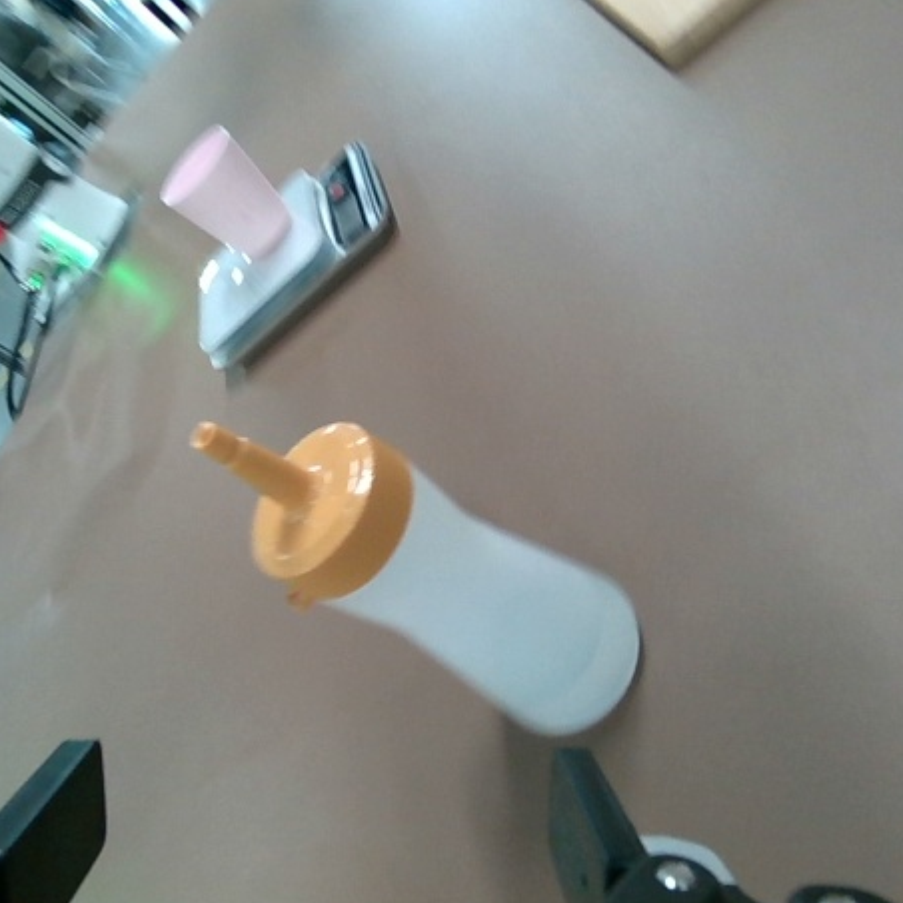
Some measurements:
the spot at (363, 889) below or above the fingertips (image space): below
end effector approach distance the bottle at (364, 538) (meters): 0.059
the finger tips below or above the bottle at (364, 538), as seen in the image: below
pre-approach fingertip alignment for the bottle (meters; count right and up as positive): +0.006, +0.037
